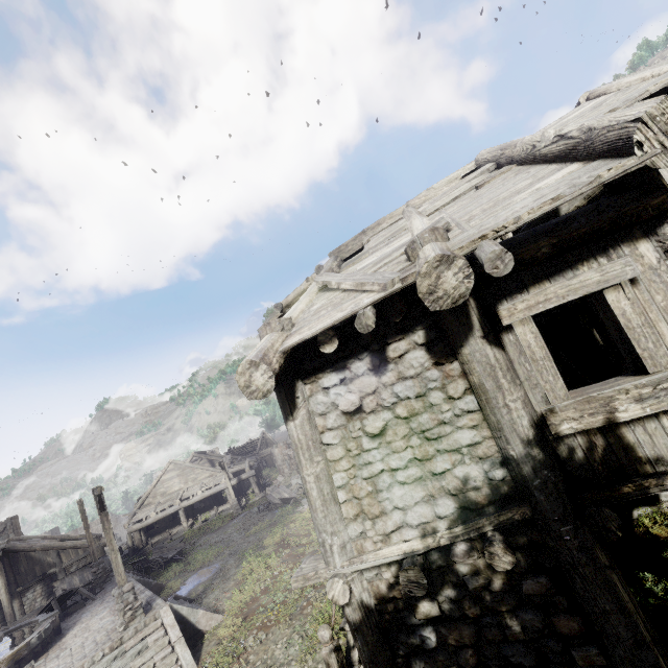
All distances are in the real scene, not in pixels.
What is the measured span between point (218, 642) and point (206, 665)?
115 centimetres

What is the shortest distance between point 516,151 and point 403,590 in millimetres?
6869

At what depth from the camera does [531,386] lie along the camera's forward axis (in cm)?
381

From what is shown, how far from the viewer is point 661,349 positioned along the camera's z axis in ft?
11.0

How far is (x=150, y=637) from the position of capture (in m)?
10.9

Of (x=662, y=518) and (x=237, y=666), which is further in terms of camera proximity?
(x=237, y=666)

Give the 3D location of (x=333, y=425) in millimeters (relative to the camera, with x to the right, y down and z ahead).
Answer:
(-7, 1261, 4613)

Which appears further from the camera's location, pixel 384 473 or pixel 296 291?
pixel 296 291

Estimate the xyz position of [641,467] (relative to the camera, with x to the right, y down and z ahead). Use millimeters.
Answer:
(3117, 1349, 3387)

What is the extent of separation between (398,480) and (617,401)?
98.9 inches

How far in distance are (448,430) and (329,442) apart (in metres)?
1.59

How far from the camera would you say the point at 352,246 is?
31.6ft

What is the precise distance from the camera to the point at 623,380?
11.7 ft

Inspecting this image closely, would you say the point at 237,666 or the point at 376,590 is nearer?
the point at 376,590

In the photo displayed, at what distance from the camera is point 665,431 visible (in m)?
3.33

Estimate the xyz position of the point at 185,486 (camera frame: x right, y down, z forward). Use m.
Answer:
(-14.70, 15.11, 33.00)

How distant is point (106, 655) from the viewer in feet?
33.9

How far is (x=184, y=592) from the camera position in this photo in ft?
54.8

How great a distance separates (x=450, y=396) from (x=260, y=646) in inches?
435

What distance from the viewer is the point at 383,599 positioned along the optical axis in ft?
13.6

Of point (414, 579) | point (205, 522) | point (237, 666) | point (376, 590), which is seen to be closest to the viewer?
point (414, 579)

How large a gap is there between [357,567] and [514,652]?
5.95 feet

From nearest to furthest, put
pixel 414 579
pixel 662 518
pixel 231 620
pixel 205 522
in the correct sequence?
pixel 414 579 < pixel 662 518 < pixel 231 620 < pixel 205 522
